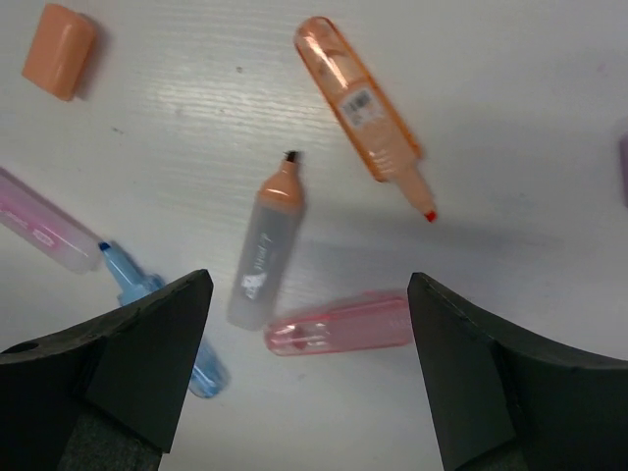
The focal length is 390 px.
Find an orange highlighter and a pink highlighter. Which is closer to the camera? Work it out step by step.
Orange highlighter: at (385, 142), depth: about 18.5 cm
Pink highlighter: at (371, 319), depth: about 21.0 cm
Comparison: 18.5 < 21.0
Closer to the camera: orange highlighter
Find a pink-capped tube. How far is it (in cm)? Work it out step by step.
Position in the image: (26, 213)
Endpoints: (30, 241), (55, 207)
Span in pixels = sqrt((55 - 30)^2 + (241 - 207)^2) = 42 px
True span: about 2.3 cm
Depth = focal length * true span / span in pixels = 390 * 2.3 / 42 = 21.4 cm
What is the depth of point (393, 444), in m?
0.238
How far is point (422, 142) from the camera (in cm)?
19.5
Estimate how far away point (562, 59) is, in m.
0.179
